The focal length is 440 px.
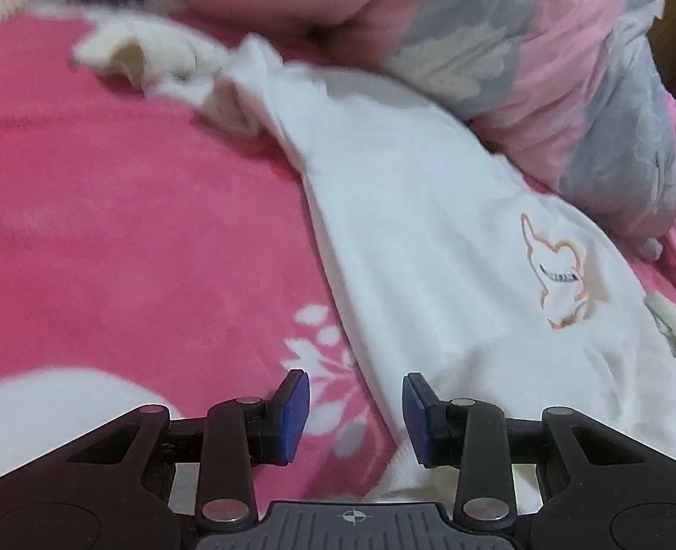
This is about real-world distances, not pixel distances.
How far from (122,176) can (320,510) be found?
194 mm

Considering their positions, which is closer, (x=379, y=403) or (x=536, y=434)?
(x=536, y=434)

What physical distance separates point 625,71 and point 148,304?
61.8cm

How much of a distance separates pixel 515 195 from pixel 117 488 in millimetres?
434

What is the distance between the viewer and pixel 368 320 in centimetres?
21.1

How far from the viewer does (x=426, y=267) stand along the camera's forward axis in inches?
10.74

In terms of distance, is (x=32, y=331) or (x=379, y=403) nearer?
(x=32, y=331)

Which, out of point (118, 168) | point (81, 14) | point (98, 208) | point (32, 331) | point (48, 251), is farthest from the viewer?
point (81, 14)

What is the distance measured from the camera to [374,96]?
41.0 cm

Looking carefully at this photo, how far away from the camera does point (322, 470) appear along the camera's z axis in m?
0.152

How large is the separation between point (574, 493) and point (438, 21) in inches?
16.14

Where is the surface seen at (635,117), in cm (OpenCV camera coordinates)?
(40.0, -21.5, 47.4)

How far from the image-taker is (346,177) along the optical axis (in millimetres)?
288

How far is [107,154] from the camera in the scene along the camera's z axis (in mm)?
205

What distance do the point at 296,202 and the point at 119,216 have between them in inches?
4.29

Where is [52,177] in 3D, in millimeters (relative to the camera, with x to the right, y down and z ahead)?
(-136, -46, 175)

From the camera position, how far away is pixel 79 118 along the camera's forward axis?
213 mm

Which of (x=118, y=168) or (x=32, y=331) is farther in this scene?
(x=118, y=168)

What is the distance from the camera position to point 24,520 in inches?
1.91

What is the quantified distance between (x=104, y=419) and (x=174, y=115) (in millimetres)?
202

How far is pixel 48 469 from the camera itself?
0.062 metres

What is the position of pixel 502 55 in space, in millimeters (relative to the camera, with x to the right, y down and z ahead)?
(165, -224, 389)

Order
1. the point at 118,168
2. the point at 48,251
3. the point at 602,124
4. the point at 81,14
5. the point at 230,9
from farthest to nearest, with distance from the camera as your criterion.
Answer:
the point at 602,124
the point at 230,9
the point at 81,14
the point at 118,168
the point at 48,251
